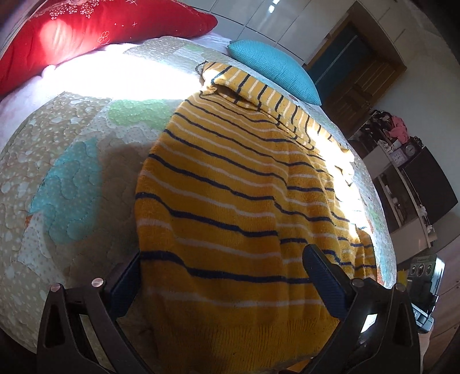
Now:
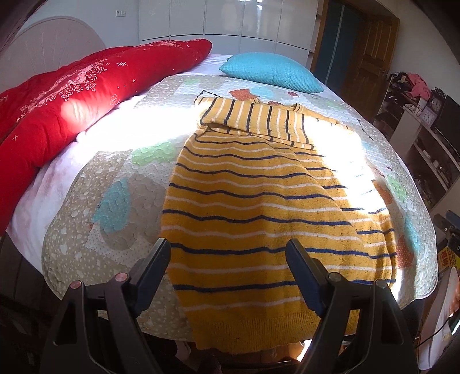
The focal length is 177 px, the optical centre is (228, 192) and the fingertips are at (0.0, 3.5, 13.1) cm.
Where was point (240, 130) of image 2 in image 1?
[250, 103]
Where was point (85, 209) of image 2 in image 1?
[21, 183]
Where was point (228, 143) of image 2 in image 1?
[236, 114]
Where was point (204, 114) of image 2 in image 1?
[217, 75]
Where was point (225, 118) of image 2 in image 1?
[238, 86]
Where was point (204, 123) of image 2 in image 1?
[216, 83]
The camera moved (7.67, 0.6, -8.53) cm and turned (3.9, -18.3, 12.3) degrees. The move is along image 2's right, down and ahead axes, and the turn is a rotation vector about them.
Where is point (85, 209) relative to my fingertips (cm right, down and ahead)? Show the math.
Same point in image 1: (21, 183)
Lens distortion: too large to triangulate
Depth by eye ≈ 19.6 cm
Right of the camera ≈ -20.9 cm
Down from the camera ≈ 2.5 cm
Offset = (right, down, depth) - fingertips = (-20.9, 2.5, 19.6) - (0.0, 3.5, 13.1) = (-20.9, -1.0, 6.5) cm
Between the fingers? no
